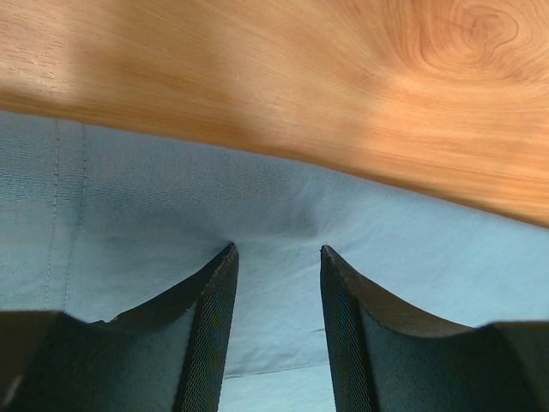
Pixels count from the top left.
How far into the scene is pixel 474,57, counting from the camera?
Approx. 143 millimetres
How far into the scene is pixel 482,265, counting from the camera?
Approx. 239 millimetres
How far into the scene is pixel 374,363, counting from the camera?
Approx. 63 millimetres
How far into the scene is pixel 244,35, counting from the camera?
Approx. 106 millimetres
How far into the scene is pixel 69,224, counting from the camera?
Approx. 110 millimetres
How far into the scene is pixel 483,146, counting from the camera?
Approx. 177 millimetres
